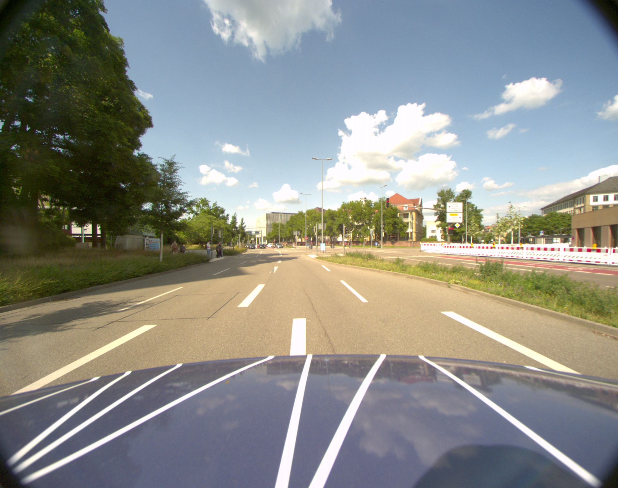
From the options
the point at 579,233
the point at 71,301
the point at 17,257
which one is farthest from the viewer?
the point at 579,233

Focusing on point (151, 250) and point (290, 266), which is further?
point (151, 250)

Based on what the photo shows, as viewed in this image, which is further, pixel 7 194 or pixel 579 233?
pixel 579 233

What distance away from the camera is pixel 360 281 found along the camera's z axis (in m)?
8.77

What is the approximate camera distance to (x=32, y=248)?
16.4 m

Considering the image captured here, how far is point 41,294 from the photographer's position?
6484 millimetres

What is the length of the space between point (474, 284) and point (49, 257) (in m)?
26.7

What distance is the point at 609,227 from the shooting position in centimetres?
2088

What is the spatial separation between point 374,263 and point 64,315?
12022 millimetres

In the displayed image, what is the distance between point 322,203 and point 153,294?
880 inches

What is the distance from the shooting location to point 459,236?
7626cm

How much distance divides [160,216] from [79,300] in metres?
6.88

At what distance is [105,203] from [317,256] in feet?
56.8

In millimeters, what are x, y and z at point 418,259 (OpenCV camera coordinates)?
(9073, 1127, 18179)

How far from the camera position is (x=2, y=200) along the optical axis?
10.7 metres

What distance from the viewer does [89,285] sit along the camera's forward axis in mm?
7965

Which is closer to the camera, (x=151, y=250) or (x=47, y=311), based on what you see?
(x=47, y=311)

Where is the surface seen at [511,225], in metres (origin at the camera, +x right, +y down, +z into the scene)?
(22.49, -2.35, 24.24)

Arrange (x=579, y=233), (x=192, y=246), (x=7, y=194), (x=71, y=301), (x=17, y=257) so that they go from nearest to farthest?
(x=71, y=301) < (x=7, y=194) < (x=17, y=257) < (x=579, y=233) < (x=192, y=246)

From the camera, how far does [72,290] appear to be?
7.24 meters

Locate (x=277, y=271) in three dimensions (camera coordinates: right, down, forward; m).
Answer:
(-1.90, 1.47, 12.45)

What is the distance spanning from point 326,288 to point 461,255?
69.9 ft

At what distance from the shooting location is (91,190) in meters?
13.8
